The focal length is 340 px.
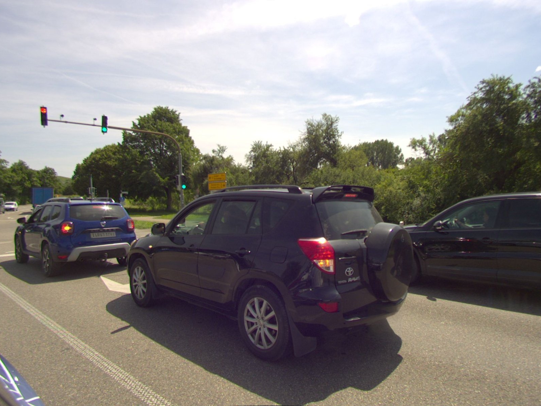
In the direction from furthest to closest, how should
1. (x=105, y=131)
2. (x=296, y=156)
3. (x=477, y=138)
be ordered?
1. (x=296, y=156)
2. (x=105, y=131)
3. (x=477, y=138)

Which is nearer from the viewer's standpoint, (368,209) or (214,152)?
(368,209)

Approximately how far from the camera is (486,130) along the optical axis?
14156mm

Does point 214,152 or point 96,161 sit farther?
point 96,161

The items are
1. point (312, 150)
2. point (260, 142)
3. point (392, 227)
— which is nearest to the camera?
point (392, 227)

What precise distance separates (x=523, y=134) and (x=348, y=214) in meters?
14.2

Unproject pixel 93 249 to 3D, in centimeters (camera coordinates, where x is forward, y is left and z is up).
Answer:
(711, 372, -95)

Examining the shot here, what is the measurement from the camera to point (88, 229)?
7.12 m

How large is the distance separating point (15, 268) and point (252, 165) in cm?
2344

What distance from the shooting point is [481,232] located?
5.21 metres

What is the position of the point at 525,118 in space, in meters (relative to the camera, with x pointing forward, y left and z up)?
(14.00, -10.67, 3.41)

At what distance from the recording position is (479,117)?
14.2m

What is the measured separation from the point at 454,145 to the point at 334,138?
10.4 meters

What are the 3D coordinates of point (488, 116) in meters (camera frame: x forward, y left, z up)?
(14.87, -9.64, 3.72)

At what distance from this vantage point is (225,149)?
38783 millimetres

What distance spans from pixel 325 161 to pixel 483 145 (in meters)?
11.3

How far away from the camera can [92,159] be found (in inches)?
1918

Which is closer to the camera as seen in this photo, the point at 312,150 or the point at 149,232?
the point at 149,232

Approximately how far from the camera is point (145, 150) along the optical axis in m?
45.5

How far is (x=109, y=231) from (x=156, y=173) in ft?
131

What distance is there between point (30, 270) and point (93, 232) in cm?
220

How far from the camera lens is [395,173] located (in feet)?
70.6

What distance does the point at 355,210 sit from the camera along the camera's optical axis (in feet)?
11.0
